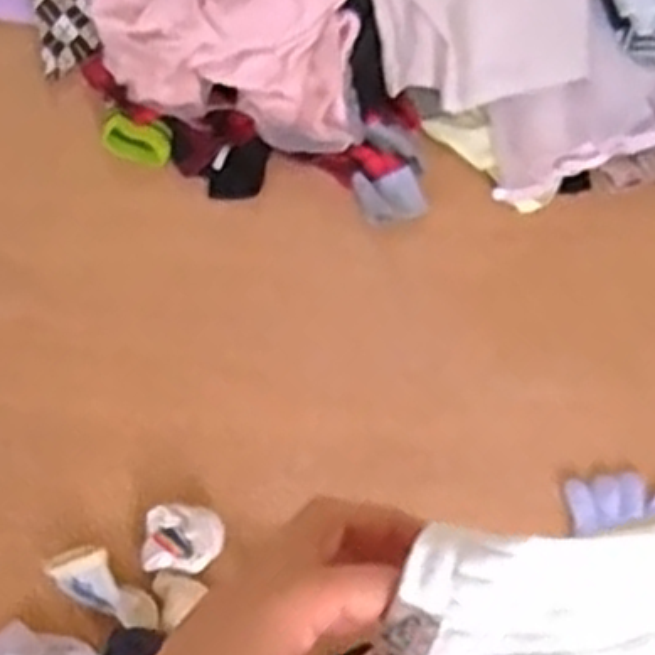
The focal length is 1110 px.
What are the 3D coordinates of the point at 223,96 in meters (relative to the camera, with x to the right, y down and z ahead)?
(-0.102, -0.224, 1.079)

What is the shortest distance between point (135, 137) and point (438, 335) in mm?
352

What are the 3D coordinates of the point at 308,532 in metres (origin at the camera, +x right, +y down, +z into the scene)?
(-0.007, 0.078, 0.418)

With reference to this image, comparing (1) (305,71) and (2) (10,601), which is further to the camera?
(1) (305,71)

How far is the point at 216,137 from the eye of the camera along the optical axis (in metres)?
1.077

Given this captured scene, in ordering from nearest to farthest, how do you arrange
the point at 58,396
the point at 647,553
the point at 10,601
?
the point at 647,553
the point at 10,601
the point at 58,396

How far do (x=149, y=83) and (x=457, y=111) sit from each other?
0.301 meters

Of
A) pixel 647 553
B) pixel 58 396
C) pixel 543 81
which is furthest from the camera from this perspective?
pixel 543 81

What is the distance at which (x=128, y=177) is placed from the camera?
1085 mm

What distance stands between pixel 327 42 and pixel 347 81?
0.040 meters

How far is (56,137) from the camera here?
1.107 metres

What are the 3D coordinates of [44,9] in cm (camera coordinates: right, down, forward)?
(-28.9, -32.4, 112.7)

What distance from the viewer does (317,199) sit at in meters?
1.070

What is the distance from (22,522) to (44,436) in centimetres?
8.2

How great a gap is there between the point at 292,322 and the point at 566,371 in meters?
0.256

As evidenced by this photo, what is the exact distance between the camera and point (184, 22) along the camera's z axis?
3.528 feet

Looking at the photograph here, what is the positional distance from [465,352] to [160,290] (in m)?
0.297

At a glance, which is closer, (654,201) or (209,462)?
(209,462)

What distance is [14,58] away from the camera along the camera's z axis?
1139mm

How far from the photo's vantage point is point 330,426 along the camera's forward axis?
967 millimetres

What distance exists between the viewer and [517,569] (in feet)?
1.214

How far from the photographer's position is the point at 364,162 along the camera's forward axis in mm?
1073

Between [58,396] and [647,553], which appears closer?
[647,553]
